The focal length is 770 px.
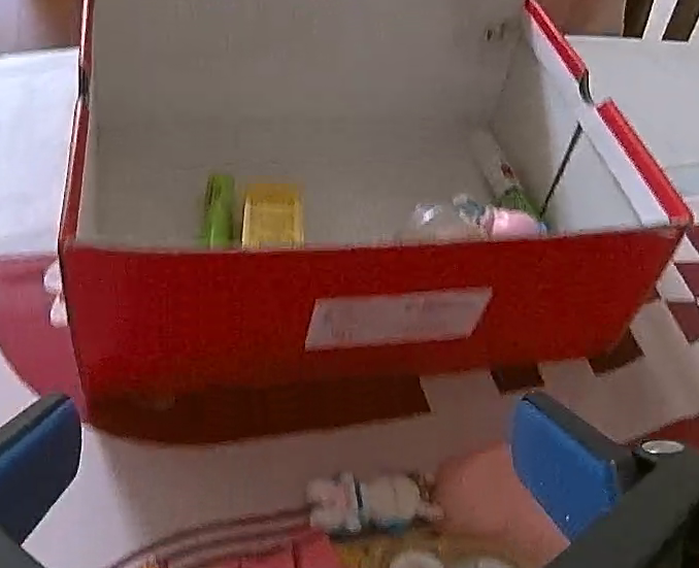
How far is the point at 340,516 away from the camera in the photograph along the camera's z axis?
0.32 m

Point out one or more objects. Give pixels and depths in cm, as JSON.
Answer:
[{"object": "green tube", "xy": [215, 207], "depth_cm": 42.4}]

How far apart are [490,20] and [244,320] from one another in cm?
27.5

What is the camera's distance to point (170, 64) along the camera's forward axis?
0.44 meters

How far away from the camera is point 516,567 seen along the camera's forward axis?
31.0 cm

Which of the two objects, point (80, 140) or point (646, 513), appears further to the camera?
point (80, 140)

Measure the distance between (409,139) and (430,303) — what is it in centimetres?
20.3

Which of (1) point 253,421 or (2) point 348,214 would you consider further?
(2) point 348,214

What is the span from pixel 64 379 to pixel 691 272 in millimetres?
381

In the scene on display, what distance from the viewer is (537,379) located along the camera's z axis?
1.306ft

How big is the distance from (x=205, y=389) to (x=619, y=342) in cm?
22.7

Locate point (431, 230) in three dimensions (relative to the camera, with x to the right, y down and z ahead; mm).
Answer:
(43, -28, 403)

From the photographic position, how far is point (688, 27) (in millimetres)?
1092

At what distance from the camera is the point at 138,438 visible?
0.34 meters

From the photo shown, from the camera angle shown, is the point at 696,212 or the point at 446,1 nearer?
the point at 446,1

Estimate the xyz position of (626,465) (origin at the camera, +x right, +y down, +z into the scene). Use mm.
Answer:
(41, 27, 107)

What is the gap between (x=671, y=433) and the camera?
14.91 inches

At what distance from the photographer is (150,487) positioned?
32.3 centimetres
